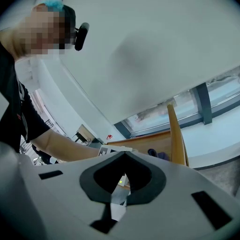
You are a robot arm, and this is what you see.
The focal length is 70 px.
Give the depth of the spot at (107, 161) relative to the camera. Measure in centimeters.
around 7.6 cm
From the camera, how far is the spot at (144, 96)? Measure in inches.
around 18.5 in
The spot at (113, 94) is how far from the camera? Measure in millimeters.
around 593 mm
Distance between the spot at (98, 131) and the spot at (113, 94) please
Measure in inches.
around 17.2 in
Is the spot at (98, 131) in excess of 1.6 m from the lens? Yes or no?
no
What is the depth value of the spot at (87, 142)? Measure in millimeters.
around 760 mm
